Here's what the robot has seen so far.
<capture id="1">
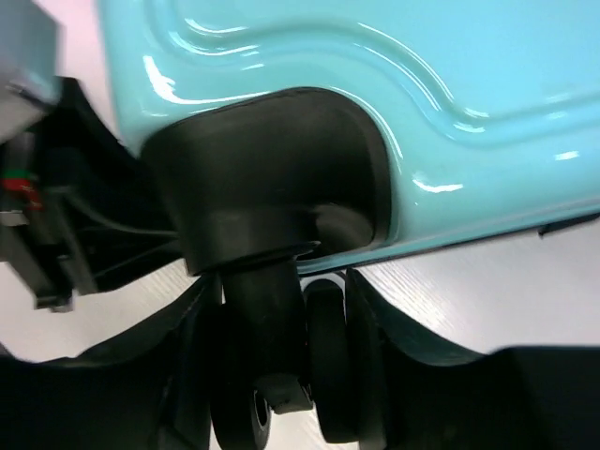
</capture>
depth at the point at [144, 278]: 13.1 in.
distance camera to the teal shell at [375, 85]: 4.0 in.
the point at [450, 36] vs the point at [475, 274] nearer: The point at [450, 36].
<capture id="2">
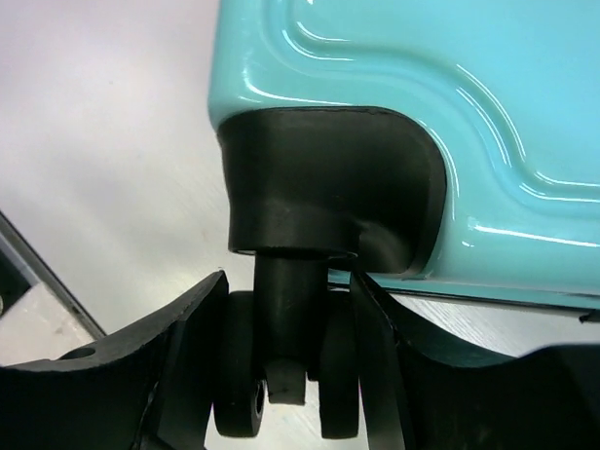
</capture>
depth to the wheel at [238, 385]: 4.5 in.
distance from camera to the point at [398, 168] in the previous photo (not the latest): 4.1 in.
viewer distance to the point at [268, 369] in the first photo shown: 4.1 in.
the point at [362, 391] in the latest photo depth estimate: 4.3 in.
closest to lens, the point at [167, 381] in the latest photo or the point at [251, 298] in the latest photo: The point at [167, 381] in the latest photo.
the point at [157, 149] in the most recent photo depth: 14.4 in.
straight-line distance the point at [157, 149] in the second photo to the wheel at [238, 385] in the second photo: 11.9 in.
